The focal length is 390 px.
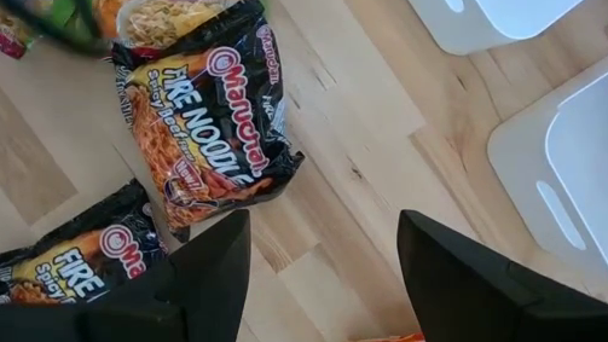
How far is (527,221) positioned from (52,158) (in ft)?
1.294

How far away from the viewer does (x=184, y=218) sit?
0.931 ft

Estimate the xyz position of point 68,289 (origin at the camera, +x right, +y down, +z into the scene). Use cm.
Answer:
(-16.7, 8.4, 27.1)

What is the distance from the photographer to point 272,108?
26.6cm

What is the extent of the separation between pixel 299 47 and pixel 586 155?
268 mm

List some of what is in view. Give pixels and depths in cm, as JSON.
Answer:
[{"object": "black packet", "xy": [207, 122], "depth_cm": 26.5}]

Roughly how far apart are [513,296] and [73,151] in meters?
0.320

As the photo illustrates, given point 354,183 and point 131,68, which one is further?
point 354,183

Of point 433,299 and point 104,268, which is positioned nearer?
point 433,299

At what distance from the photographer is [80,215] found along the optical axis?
0.952 ft

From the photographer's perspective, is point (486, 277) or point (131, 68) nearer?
point (486, 277)

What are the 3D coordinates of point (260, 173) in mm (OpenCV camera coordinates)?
(-30, 2, 264)

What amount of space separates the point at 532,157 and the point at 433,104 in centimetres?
8.9

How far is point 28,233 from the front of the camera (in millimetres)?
296

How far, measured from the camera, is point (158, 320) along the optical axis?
5.3 centimetres

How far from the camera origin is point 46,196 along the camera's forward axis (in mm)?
297

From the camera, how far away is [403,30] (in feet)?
1.079

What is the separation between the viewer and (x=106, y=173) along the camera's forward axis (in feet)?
0.992
